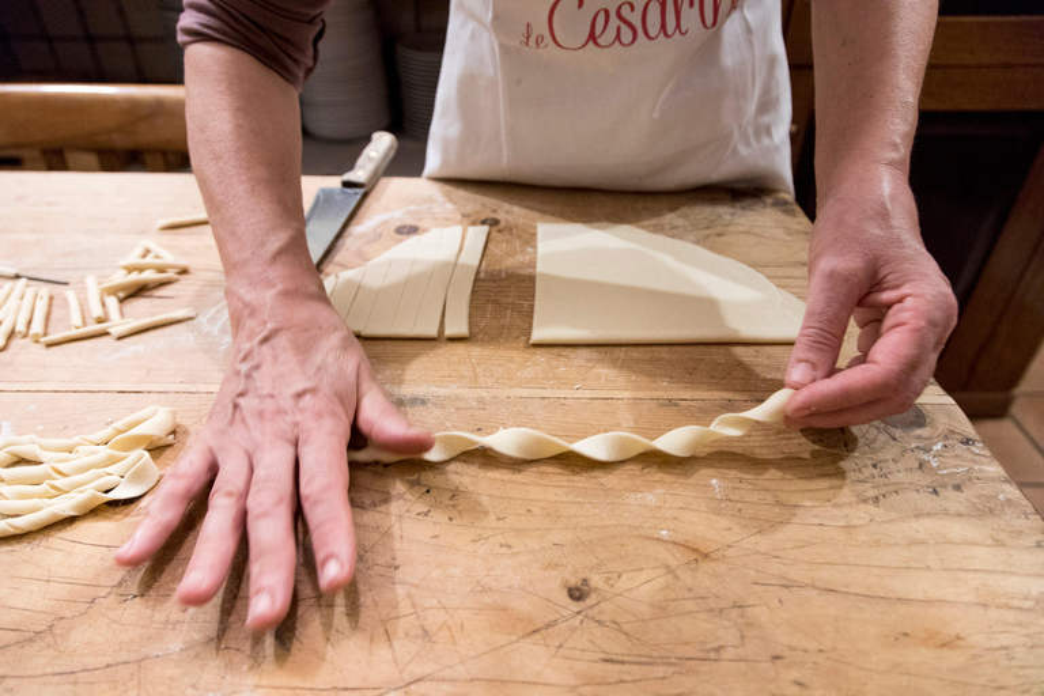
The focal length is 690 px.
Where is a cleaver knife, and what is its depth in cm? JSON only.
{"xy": [347, 195], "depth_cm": 61.0}
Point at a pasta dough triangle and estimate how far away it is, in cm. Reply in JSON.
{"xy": [650, 291], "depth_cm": 50.1}
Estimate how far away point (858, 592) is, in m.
0.333
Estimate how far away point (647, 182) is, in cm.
61.5
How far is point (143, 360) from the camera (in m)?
0.459
